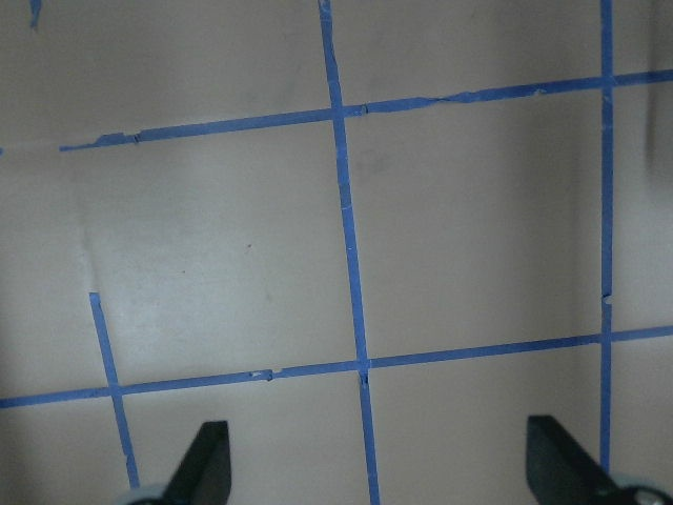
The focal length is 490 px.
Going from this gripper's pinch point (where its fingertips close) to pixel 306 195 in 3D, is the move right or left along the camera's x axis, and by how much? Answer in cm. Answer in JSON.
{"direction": "left", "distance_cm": 4.4}

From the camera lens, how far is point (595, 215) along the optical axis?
0.452 meters

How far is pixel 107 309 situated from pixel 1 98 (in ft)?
0.686

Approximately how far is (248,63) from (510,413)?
16.47 inches

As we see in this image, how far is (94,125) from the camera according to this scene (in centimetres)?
43.1

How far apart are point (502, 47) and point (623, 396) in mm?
360

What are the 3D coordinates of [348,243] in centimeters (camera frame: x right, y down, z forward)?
(0.6, -0.5, 45.5)

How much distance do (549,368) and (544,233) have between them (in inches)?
5.40

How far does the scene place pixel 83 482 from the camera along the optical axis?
0.501 metres

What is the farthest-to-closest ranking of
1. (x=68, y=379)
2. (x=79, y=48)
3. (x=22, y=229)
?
(x=68, y=379), (x=22, y=229), (x=79, y=48)

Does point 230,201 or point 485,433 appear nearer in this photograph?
point 230,201

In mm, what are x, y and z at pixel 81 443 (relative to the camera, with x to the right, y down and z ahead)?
(-265, 198, 492)

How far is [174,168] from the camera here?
1.441 ft

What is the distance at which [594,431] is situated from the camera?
0.495 meters

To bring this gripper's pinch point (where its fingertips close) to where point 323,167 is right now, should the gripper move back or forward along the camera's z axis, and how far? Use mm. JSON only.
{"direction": "forward", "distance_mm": 281}

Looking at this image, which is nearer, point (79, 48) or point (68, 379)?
point (79, 48)

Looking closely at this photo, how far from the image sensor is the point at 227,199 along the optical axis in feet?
1.461

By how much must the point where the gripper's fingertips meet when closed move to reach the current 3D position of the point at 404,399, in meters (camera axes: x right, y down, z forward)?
(0.051, 0.090, 0.326)

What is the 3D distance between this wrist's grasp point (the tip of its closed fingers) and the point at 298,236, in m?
0.306

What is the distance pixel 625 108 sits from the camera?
0.433 m

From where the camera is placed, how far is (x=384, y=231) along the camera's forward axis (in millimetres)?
453

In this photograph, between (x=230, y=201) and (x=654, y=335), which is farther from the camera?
(x=654, y=335)

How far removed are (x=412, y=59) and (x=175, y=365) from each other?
0.363 meters

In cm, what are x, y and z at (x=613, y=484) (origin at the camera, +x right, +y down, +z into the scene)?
(6.3, 5.5, 11.2)

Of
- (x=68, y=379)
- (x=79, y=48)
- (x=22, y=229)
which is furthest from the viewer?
(x=68, y=379)

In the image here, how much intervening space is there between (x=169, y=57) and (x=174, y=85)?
0.078 feet

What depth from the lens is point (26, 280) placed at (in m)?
0.458
